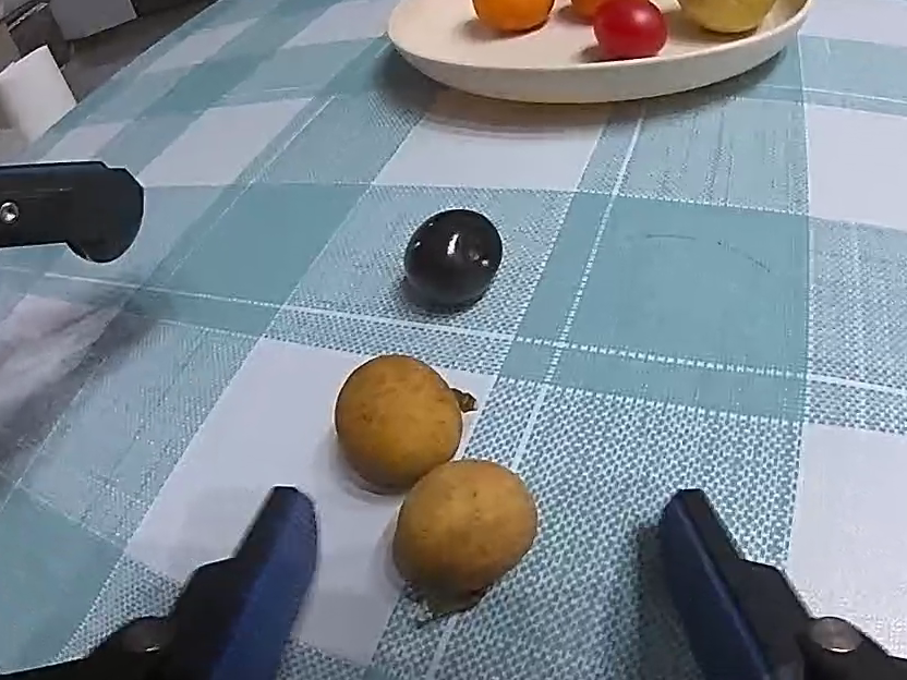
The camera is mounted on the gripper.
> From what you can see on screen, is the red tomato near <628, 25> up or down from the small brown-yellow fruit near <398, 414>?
up
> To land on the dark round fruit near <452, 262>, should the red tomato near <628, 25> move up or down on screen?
down
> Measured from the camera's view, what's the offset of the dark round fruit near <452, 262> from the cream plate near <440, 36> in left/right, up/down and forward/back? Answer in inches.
right by 0.6, down by 5.4, back by 5.3
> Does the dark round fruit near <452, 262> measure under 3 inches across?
yes
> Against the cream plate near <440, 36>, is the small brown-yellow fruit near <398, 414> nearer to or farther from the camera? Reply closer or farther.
closer
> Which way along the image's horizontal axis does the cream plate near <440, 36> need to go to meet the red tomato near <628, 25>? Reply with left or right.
right
